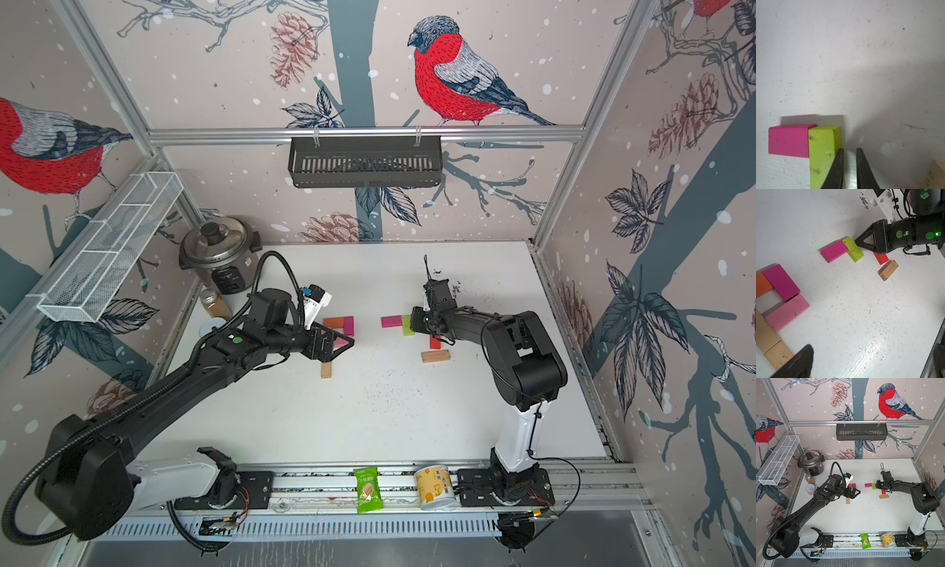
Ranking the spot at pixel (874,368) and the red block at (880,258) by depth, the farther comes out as the red block at (880,258).
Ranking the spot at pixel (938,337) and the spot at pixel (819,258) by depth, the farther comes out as the spot at pixel (938,337).
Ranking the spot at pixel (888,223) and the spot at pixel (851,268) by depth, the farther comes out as the spot at pixel (851,268).
